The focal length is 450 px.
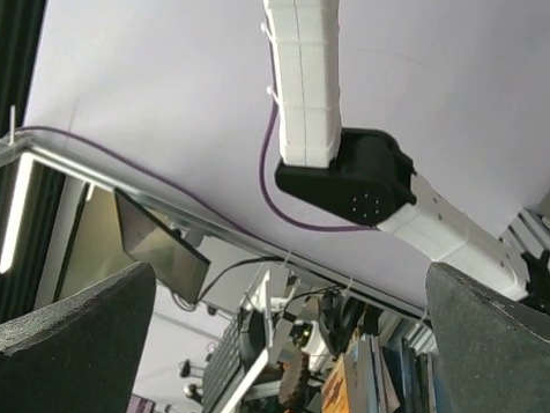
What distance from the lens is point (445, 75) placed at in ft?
2.455

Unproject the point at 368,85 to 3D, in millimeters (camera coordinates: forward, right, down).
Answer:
(773, 161, -209)

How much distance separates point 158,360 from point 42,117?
3351 millimetres

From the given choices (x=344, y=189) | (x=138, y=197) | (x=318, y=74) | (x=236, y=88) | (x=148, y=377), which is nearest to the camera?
(x=318, y=74)

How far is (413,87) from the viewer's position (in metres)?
0.763

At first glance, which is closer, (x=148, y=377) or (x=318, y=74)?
(x=318, y=74)

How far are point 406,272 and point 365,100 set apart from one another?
0.367 m

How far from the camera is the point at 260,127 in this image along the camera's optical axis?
0.833 meters

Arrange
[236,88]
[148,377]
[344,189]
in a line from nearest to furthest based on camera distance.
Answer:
[344,189] → [236,88] → [148,377]

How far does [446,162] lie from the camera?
81.2 cm

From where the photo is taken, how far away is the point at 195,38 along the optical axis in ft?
2.564

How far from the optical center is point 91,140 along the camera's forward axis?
890mm

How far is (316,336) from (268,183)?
0.803 meters

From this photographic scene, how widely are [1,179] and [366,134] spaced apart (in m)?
3.256

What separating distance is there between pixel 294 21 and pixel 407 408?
2.346 feet

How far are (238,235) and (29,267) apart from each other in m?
3.829

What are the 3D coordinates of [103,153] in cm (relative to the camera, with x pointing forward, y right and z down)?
(89.9, -33.3, -10.4)

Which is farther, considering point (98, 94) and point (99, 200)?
point (99, 200)

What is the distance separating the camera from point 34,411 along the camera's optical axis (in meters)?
0.083

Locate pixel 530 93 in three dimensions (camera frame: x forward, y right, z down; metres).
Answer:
(0.739, 0.434, -0.192)

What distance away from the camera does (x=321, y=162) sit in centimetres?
44.5

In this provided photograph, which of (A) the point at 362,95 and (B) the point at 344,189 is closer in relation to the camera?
(B) the point at 344,189

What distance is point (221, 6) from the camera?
29.64 inches
